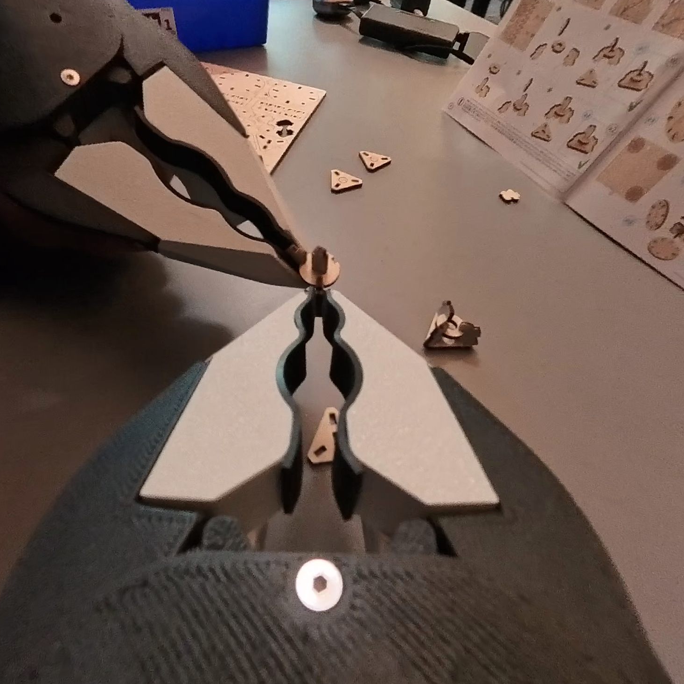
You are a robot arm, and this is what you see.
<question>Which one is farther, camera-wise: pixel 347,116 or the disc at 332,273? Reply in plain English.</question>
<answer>In terms of distance to the camera, between pixel 347,116 and the disc at 332,273 the larger belongs to pixel 347,116.</answer>
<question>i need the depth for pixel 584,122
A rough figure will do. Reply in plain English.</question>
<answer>Pixel 584,122 lies at roughly 317 millimetres from the camera.</answer>
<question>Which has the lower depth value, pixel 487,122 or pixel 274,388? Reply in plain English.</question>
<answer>Comparing pixel 487,122 and pixel 274,388, the smaller distance from the camera belongs to pixel 274,388.</answer>
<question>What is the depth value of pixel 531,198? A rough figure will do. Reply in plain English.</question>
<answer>Pixel 531,198 is at a depth of 334 millimetres.</answer>
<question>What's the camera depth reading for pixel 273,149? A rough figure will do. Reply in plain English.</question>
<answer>Seen from the camera, pixel 273,149 lies at a depth of 320 millimetres.</answer>
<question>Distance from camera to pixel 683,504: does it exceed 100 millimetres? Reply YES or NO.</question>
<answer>YES</answer>
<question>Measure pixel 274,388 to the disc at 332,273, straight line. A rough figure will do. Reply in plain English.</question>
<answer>Between pixel 274,388 and the disc at 332,273, the distance is 87 millimetres.</answer>
